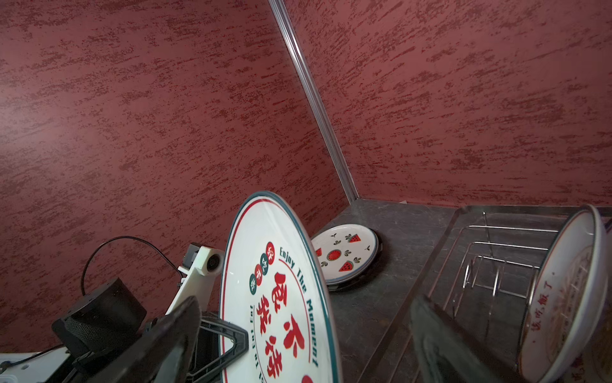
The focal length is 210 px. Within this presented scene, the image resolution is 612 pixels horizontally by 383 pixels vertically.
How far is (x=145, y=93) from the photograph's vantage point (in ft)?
1.872

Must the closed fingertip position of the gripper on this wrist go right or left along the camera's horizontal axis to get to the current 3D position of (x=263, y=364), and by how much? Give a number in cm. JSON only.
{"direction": "left", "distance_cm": 3.1}

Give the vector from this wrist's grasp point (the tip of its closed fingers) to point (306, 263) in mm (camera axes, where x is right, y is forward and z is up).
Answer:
(4, 38, 6)

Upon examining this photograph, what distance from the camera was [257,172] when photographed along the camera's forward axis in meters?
0.724

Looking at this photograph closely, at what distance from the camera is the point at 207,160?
2.119 ft

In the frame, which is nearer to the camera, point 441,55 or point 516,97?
point 516,97

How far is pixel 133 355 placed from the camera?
2.59 inches

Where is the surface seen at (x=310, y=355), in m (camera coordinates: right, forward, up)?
(0.005, 0.129, -0.095)

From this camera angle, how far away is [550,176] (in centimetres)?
40.5

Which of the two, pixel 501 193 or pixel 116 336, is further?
pixel 501 193

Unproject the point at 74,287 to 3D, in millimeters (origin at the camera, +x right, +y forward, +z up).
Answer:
(-543, 510, -226)

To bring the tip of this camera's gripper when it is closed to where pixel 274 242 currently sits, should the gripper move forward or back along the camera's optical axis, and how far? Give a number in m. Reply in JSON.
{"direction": "forward", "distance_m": 0.089}

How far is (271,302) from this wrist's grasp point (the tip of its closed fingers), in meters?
0.097

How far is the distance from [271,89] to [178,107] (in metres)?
0.298

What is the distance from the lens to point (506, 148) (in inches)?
17.18

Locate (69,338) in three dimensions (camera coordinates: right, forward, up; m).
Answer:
(-0.267, 0.246, -0.164)

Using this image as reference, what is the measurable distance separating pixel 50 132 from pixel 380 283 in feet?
2.624

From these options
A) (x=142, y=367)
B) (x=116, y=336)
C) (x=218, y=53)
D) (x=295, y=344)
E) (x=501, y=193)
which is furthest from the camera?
(x=218, y=53)

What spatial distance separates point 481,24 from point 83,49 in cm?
84.8

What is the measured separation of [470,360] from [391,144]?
654 mm

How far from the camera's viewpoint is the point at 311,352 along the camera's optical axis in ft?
0.421

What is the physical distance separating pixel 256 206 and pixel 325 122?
2.276 ft

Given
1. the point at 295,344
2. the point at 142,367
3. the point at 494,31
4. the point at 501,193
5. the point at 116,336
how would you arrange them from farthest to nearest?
the point at 501,193
the point at 494,31
the point at 116,336
the point at 295,344
the point at 142,367

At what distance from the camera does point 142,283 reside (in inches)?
22.63

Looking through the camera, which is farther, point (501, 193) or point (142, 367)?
point (501, 193)

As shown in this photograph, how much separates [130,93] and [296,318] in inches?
26.56

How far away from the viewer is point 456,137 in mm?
499
